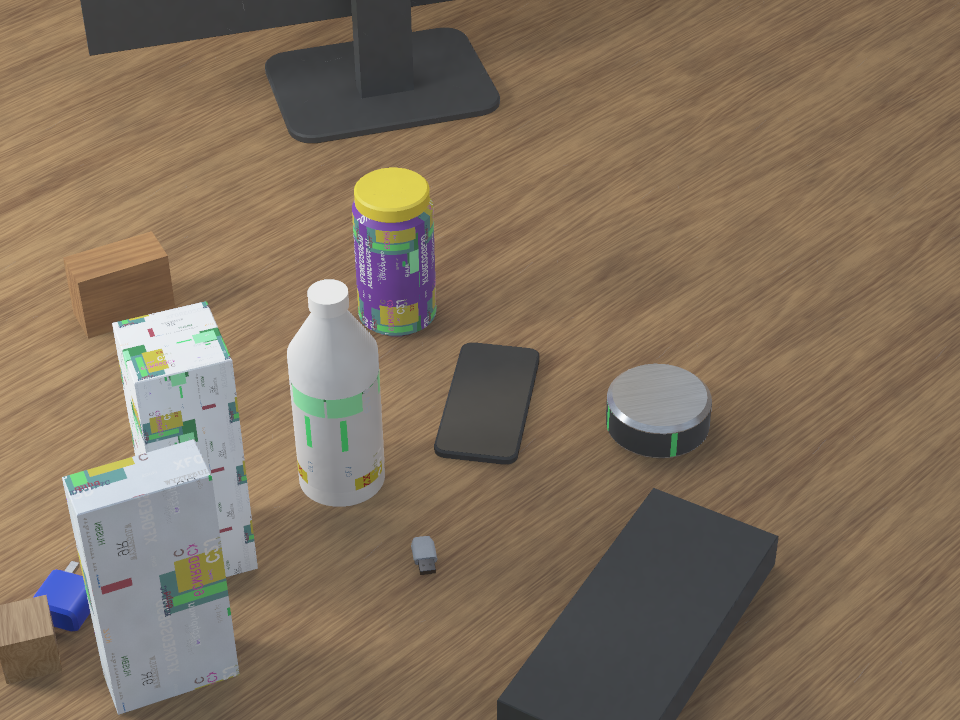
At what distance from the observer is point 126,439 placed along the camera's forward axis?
152.8 centimetres

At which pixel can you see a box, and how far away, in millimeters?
[190,405], 1293 millimeters

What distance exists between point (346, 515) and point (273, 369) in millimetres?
191

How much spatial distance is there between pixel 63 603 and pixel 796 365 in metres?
0.642

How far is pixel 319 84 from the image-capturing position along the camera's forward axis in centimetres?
192.4

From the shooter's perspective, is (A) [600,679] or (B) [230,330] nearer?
(A) [600,679]

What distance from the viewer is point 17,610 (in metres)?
1.332

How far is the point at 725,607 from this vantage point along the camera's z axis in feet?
4.393

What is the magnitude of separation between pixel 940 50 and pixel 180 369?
1.048 meters

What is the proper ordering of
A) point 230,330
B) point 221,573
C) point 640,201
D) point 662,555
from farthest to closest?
point 640,201 → point 230,330 → point 662,555 → point 221,573

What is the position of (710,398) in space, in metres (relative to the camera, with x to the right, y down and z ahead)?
(0.187, 0.031, 1.512)

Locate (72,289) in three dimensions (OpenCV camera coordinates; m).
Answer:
(-0.354, -0.061, 1.622)

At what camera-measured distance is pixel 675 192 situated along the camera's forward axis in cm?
178.9

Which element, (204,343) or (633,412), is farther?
(633,412)

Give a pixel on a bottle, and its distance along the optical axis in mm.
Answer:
(336,401), 1395 mm

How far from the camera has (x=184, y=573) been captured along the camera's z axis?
125.1 cm

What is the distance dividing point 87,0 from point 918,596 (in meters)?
0.955

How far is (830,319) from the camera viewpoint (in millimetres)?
1639

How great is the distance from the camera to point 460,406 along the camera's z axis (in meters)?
1.543
